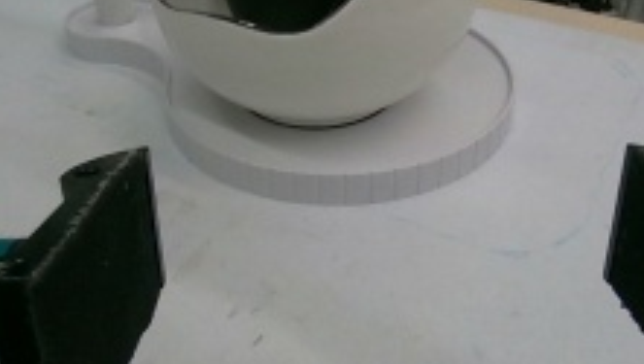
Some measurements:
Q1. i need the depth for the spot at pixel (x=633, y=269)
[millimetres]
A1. The camera is 104 mm from the spot at pixel (x=633, y=269).

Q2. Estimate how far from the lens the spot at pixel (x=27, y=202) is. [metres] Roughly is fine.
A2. Approximately 0.26 m.

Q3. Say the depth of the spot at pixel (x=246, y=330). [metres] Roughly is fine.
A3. 0.21 m or so.

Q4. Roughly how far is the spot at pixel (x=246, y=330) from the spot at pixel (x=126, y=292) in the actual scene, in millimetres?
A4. 113 mm

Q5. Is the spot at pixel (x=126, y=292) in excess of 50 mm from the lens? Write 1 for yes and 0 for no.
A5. 1

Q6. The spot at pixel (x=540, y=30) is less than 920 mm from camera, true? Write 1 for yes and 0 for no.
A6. 1

